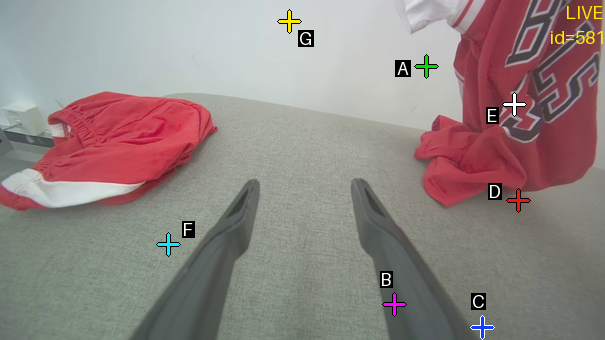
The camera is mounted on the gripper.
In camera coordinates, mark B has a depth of 6.4 cm.
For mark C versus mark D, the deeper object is mark D.
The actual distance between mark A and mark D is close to 39.8 cm.
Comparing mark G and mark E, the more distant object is mark G.
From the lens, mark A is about 54.1 cm away.
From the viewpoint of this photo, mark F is 18.4 cm away.
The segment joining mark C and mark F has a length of 25.4 cm.
